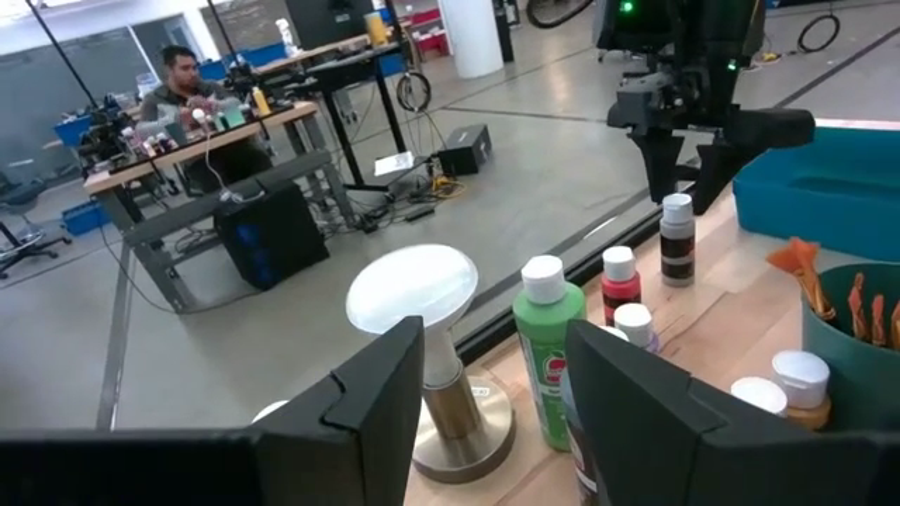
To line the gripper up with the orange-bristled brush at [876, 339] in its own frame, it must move 0.066 meters down.
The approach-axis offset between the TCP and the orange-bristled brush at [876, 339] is 0.112 meters.
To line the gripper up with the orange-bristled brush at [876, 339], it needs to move 0.212 meters right.
